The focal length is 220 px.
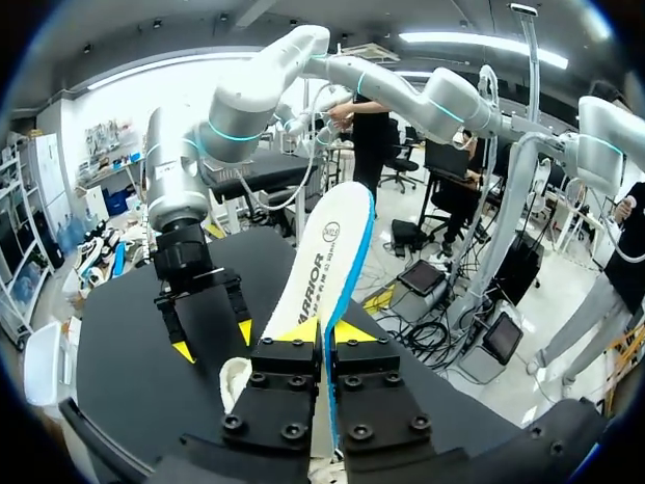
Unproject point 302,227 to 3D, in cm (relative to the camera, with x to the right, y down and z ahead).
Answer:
(-15.7, -11.2, 174.0)

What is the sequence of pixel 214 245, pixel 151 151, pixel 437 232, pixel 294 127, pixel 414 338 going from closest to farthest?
pixel 151 151 < pixel 214 245 < pixel 414 338 < pixel 294 127 < pixel 437 232

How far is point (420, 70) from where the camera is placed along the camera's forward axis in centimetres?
364.3

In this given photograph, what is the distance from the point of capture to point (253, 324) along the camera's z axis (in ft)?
1.252

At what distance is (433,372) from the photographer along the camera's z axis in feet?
0.958

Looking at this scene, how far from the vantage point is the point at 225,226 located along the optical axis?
6.998ft

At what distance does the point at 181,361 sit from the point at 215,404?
107 millimetres

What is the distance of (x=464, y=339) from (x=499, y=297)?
0.335 meters

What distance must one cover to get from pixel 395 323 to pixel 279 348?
1.222 meters

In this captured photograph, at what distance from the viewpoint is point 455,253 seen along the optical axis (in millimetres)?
1861

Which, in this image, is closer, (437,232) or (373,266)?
(373,266)

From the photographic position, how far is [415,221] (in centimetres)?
247.2

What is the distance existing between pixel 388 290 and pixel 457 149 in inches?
43.75

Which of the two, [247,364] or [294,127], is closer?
[247,364]

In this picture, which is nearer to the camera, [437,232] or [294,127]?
[294,127]

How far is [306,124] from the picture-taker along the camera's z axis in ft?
4.100

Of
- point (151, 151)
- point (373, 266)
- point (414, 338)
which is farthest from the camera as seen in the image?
point (373, 266)

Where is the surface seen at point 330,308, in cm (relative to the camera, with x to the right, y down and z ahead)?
(0.4, 3.2, 10.1)

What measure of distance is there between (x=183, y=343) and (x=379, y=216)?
2.514 meters

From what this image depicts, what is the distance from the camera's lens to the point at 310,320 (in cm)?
10.3

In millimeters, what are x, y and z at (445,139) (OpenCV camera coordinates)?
(288, -242, 419)

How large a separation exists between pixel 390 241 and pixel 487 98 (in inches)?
67.03

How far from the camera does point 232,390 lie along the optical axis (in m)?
0.239
